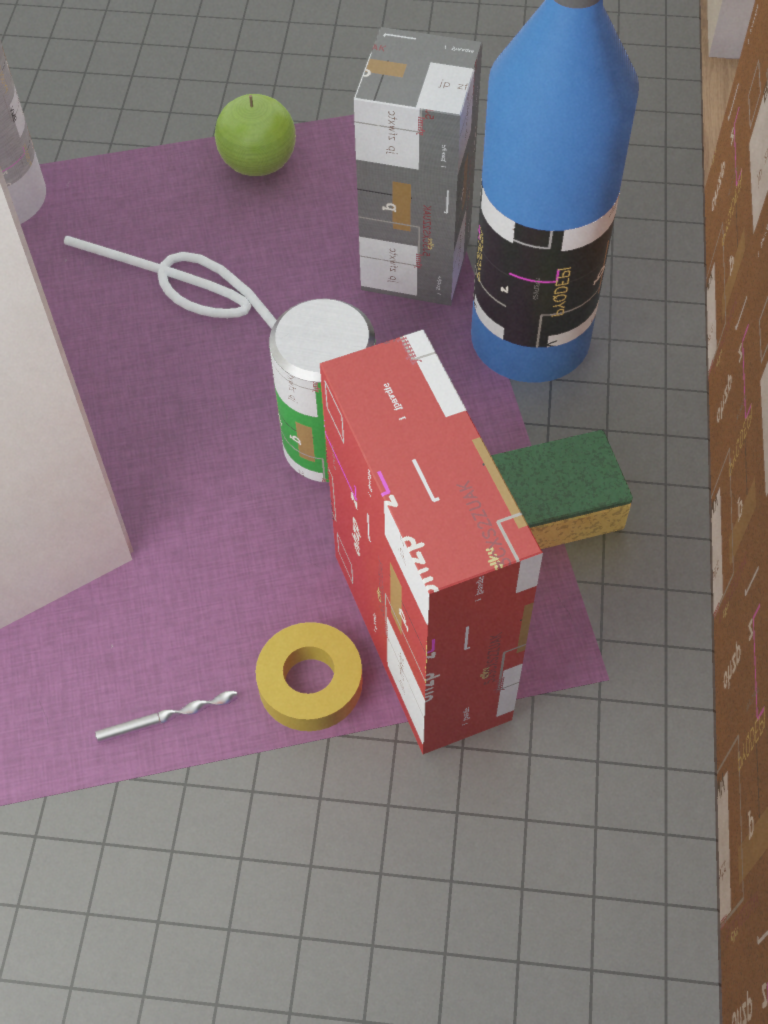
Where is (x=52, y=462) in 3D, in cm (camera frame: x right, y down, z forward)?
(-18.9, -2.8, 75.6)

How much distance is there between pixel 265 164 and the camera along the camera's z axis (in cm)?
103.2

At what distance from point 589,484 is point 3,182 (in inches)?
16.67

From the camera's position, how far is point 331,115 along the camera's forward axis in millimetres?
1100

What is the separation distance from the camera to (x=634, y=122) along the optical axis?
3.581ft

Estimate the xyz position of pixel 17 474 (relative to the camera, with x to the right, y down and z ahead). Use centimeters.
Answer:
(-20.7, -2.1, 74.6)

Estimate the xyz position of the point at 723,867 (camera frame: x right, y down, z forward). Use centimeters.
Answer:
(34.2, 35.9, 133.4)

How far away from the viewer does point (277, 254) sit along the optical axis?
1019 mm

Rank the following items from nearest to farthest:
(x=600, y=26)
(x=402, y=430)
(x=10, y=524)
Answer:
(x=402, y=430) < (x=600, y=26) < (x=10, y=524)

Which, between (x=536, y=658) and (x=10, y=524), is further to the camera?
(x=536, y=658)

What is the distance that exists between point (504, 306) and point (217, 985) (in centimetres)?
46.6

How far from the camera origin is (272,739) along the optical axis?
2.660 ft

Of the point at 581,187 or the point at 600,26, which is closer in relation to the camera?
the point at 600,26

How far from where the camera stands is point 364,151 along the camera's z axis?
87.8 centimetres

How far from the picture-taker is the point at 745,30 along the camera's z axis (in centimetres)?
209.9

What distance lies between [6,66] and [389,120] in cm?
30.0

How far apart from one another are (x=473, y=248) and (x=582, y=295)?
0.534 ft

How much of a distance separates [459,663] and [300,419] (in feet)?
0.714

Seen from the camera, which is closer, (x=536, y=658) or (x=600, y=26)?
(x=600, y=26)

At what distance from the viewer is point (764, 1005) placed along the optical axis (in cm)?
112.1

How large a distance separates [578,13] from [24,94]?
1.896 feet

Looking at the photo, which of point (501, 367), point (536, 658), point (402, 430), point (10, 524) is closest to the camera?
point (402, 430)

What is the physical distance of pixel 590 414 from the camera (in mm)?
937
